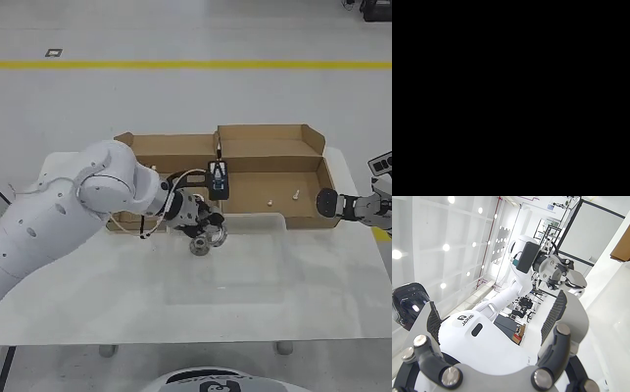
### depth of point 483,204
approx. 532 centimetres

### How much distance lies between point 442,208 and point 480,226, point to point?
approx. 215 centimetres

### Is point 395,213 more in the foreground than point 480,226? Write 1 for yes and 0 for no.
1

### Along the camera's viewing axis, how much farther is point 418,204 than point 629,299?
approx. 262 centimetres

### How far does point 442,208 lie from the point of view of this shot?
approx. 371 centimetres

### Give me the depth of point 421,250.
approx. 369 centimetres

### Quick check: how far is point 395,213 from point 483,204?
approx. 366 centimetres

### What is the Euclidean distance between point 418,204 and point 421,250?
approx. 130 centimetres

